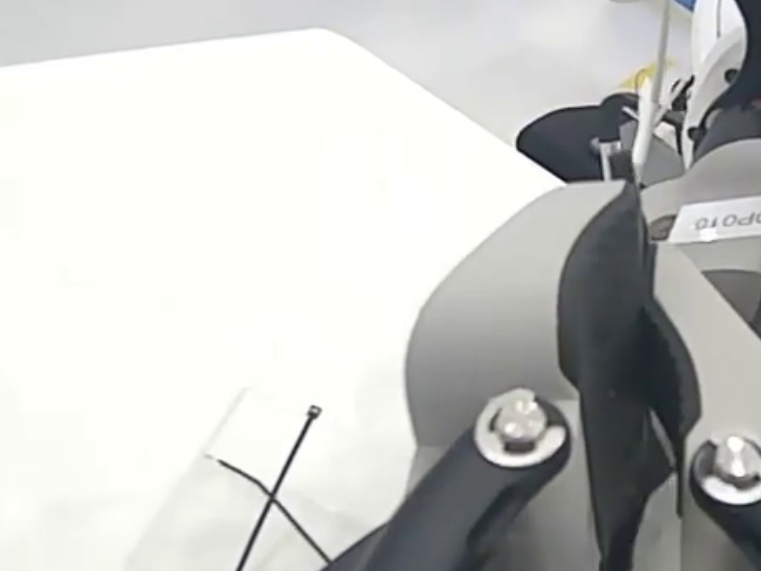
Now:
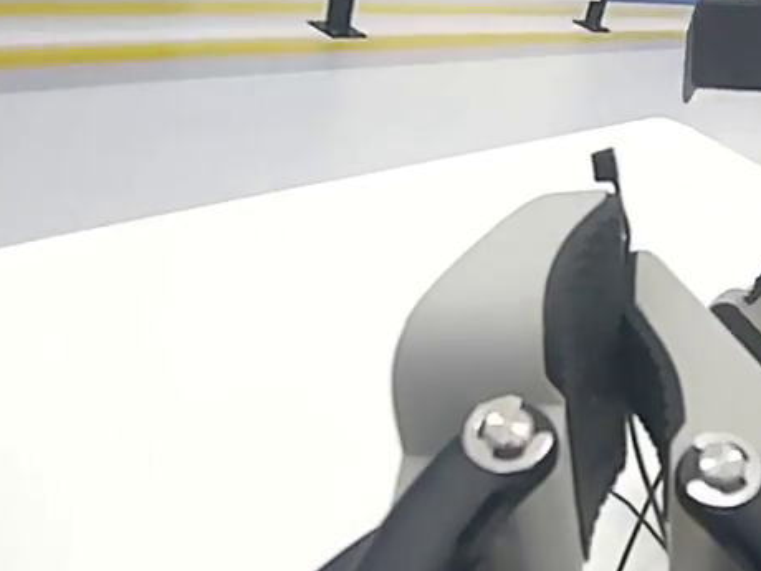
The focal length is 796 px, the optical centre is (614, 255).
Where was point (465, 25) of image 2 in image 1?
out of view
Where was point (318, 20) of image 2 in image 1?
out of view
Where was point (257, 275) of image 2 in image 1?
out of view
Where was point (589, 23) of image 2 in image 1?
out of view
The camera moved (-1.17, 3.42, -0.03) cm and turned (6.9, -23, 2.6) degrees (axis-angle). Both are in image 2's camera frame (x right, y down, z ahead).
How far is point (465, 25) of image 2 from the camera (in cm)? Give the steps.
Match in image 1: out of view, so can't triangulate
Estimated depth ≈ 304.0 cm
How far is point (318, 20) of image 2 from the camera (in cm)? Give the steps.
Match in image 1: out of view, so can't triangulate
Estimated depth ≈ 258.3 cm
